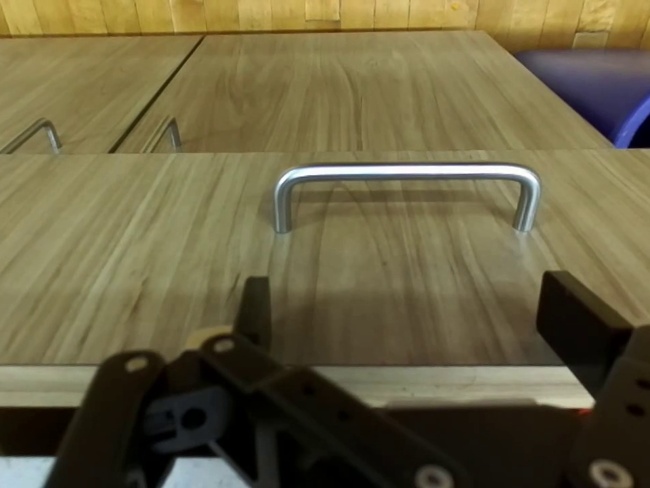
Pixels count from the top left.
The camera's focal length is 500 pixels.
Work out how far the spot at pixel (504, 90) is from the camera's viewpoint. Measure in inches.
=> 22.0
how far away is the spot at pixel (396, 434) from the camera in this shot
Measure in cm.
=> 7.8
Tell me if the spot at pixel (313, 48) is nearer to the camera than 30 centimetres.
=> No
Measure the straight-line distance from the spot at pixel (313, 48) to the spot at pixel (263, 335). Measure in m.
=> 0.649
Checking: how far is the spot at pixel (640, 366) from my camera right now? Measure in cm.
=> 10.1
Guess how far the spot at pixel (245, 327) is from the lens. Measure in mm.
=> 127
